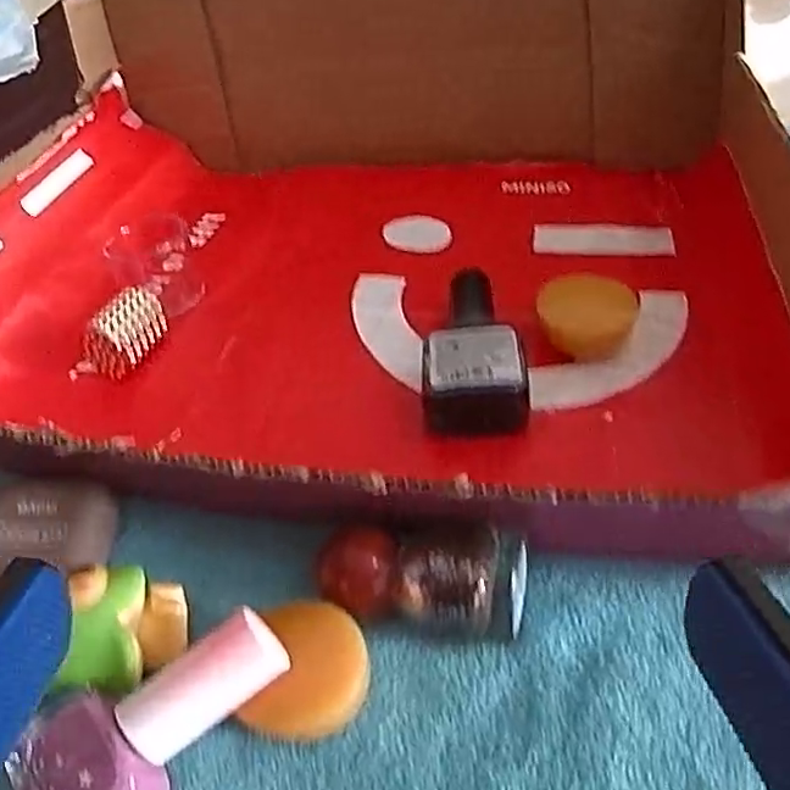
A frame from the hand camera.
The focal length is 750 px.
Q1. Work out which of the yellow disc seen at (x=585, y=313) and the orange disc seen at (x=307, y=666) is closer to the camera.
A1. Going with the orange disc.

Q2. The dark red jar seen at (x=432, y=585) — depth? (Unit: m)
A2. 0.181 m, roughly.

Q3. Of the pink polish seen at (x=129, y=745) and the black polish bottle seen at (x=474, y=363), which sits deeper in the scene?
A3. Probably the black polish bottle.

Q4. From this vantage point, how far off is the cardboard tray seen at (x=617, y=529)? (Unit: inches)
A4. Somewhere near 6.9 in.

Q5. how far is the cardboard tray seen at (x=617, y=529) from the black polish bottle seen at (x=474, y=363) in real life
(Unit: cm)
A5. I get 8.0 cm.

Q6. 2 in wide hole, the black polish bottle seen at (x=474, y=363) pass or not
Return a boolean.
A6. True

